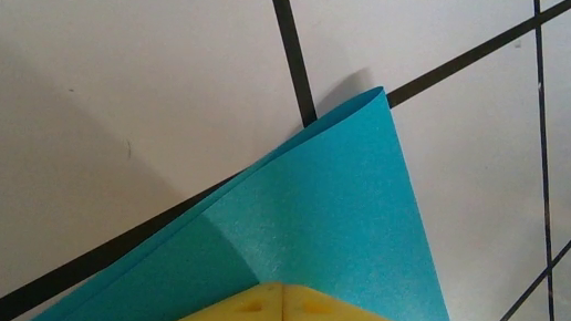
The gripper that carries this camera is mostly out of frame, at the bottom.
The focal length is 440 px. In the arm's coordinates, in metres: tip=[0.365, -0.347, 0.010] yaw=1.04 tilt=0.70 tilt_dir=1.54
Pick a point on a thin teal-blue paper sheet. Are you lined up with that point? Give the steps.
Thin teal-blue paper sheet: pixel (320, 216)
Spot straight below the gripper: (274, 305)
Gap right in the image ≈ 0.011 m
Gap up in the image ≈ 0.019 m
Image right, in the arm's axes = (cos(yaw), sin(yaw)) = (cos(1.04), sin(1.04)) = (0.506, 0.862)
Image up, in the arm's axes = (-sin(yaw), cos(yaw)) = (-0.862, 0.506)
Move = gap right × image right + gap up × image up = 0.011 × (0.506, 0.862) + 0.019 × (-0.862, 0.506) = (-0.011, 0.019) m
Target = tip + move = (0.365, -0.347) + (-0.011, 0.019) = (0.354, -0.328) m
Distance to move = √((-0.011)² + 0.019²) = 0.022 m
Lined up (within 0.02 m)? 0.022 ≥ 0.02, so no
